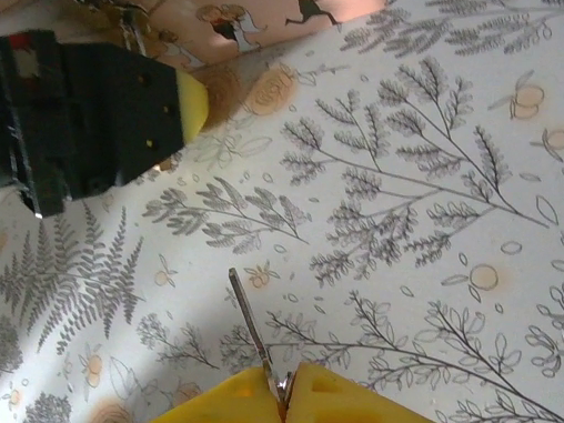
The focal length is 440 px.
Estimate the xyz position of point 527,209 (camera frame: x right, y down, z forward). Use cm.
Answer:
(8.7, -0.1, 15.3)

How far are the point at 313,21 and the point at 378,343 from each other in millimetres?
154

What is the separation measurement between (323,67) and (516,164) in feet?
0.333

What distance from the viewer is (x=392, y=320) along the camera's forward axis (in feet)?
0.547

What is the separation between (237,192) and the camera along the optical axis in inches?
8.77

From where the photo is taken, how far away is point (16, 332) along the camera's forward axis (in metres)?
0.292

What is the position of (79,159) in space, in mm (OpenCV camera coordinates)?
(-85, -22, 181)

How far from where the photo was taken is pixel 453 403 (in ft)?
0.487

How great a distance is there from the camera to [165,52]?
24.1 cm

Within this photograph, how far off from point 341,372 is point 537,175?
4.07 inches

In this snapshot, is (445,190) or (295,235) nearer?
(445,190)

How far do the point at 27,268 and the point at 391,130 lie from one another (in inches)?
10.56

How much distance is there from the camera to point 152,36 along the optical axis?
22.9 cm

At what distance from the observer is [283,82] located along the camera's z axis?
0.740 ft

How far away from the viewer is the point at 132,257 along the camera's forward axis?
0.251 m

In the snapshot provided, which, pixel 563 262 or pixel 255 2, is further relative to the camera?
pixel 255 2
